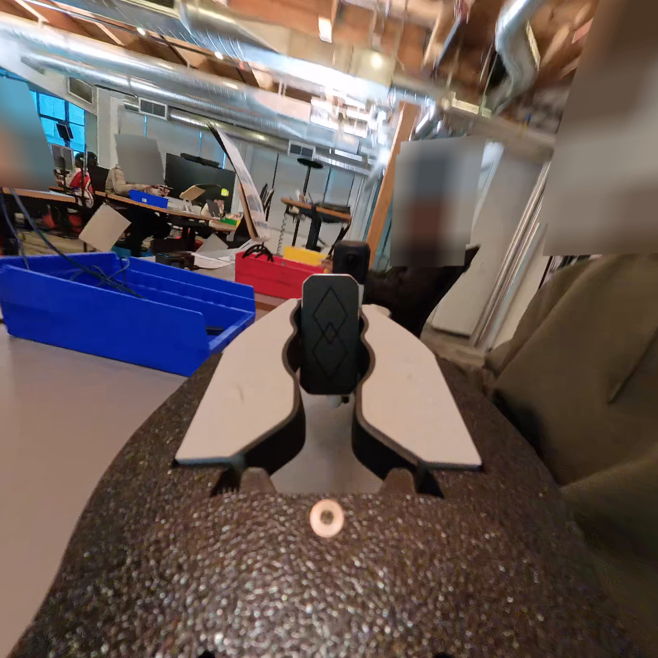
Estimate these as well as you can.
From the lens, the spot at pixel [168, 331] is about 0.36 m away.
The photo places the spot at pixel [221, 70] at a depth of 4.85 m.
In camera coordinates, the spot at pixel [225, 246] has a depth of 4.13 m.
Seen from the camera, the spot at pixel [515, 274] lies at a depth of 3.43 m.
